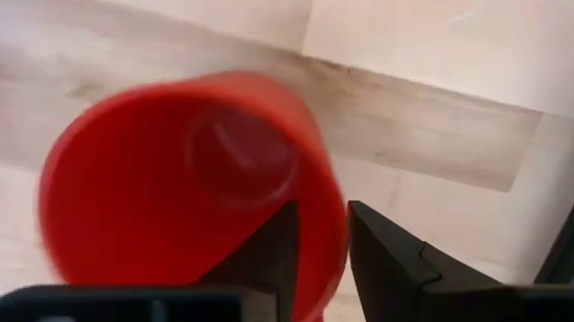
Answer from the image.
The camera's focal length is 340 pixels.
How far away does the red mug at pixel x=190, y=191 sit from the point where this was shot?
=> 15.7 cm
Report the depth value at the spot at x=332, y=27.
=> 15.8 cm
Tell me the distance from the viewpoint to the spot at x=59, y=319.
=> 3.7 cm
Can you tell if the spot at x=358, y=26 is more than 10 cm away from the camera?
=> yes
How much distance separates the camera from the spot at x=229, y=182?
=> 16.7 cm
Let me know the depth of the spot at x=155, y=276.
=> 11.4 cm
